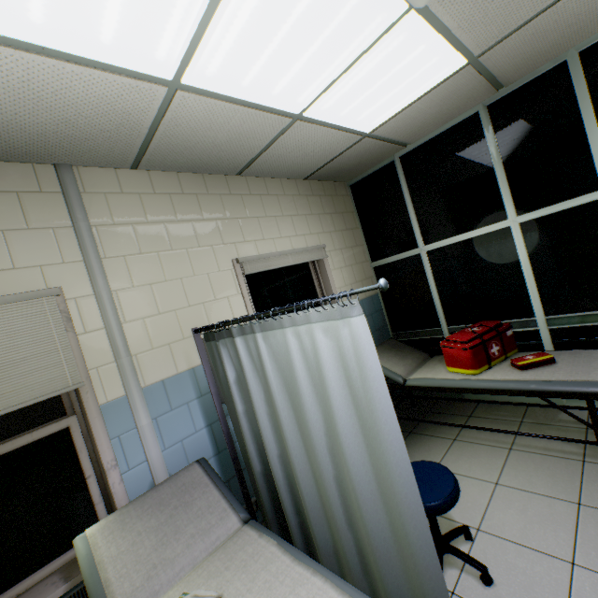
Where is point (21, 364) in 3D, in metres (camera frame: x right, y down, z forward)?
(-1.65, 0.39, 1.78)

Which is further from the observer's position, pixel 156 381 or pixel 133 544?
pixel 156 381

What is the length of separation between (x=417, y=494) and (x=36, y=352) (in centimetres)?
223

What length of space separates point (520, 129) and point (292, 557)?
3955mm

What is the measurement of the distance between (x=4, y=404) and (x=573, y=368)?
13.0 feet

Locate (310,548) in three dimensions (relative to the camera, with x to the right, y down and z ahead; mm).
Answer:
(73, 1557, 1862)

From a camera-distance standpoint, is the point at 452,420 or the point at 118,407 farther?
the point at 452,420

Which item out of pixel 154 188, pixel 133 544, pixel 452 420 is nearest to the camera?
pixel 133 544

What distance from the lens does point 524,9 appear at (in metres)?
1.94

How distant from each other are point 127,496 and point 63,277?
1.55 m

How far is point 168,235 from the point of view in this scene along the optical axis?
2.55m

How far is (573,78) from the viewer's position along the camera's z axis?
260cm

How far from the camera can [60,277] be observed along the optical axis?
2.02m

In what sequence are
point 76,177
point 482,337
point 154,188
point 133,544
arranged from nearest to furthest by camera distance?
point 133,544
point 76,177
point 154,188
point 482,337

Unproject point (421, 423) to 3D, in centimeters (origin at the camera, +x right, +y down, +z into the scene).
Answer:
(149, 151, 362)

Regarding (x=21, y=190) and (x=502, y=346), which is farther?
(x=502, y=346)

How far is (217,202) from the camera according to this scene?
2.92m

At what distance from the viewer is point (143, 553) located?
5.31ft

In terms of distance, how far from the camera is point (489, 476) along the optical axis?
2533mm

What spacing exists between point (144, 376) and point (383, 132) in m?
3.20

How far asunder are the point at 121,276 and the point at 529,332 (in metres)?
4.03

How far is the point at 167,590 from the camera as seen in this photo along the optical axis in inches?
59.2

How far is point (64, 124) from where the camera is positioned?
5.76 ft
